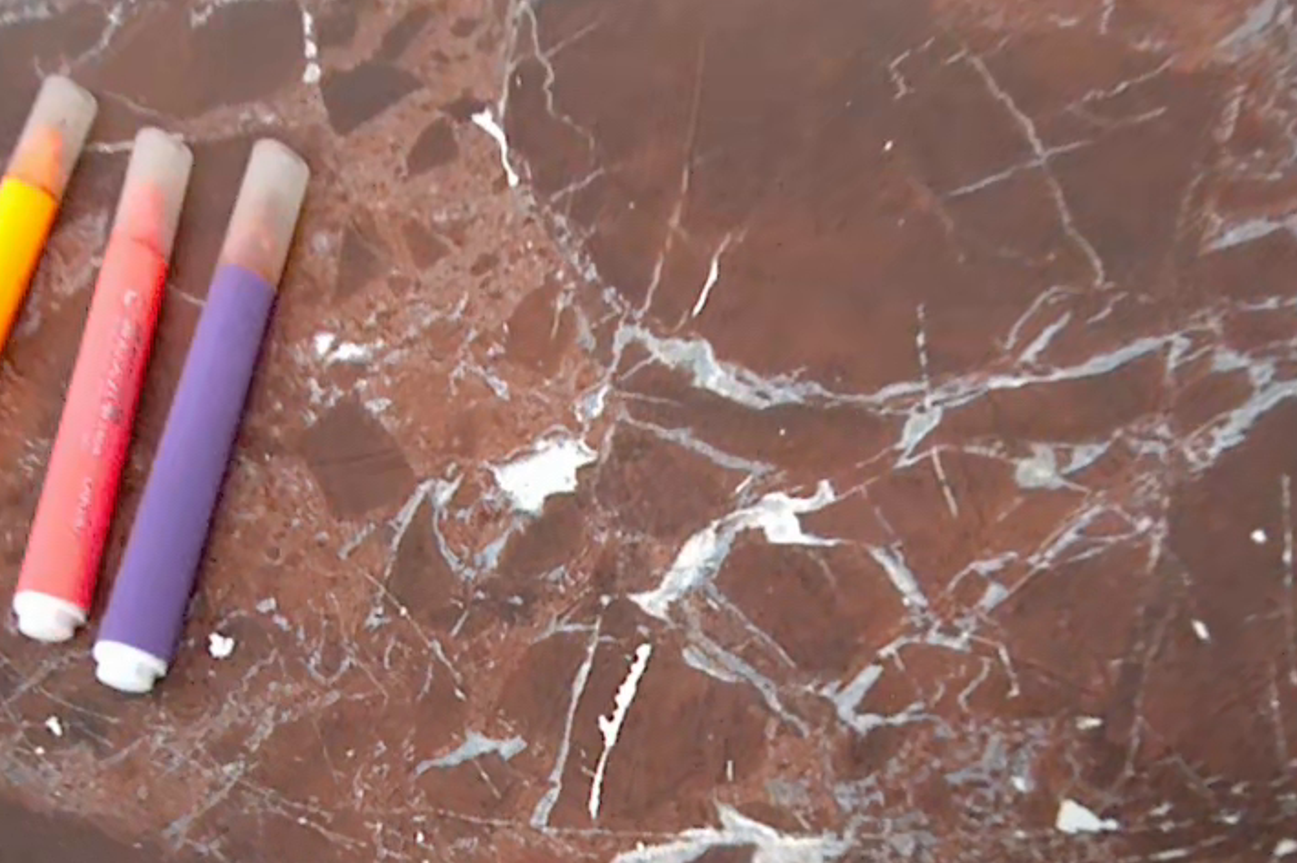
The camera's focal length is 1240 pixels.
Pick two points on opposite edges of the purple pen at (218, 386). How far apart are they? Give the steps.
True size ≈ 13.3 cm
Endpoints: (120, 690), (294, 154)
Size in pixels = sqrt((294 - 120)^2 + (690 - 154)^2) = 564 px
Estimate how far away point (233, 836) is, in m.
0.246
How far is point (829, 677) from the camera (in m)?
0.220
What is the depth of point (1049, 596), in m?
0.213
